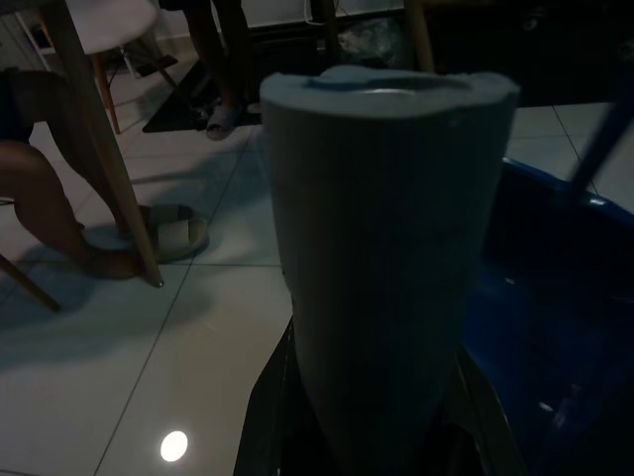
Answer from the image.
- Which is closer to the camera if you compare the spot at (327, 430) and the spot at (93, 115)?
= spot at (327, 430)
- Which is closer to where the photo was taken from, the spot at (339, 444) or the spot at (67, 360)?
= spot at (339, 444)
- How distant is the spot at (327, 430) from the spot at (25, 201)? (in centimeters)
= 100.4
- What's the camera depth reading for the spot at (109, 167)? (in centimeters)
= 89.8
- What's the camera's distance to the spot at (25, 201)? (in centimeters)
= 84.7
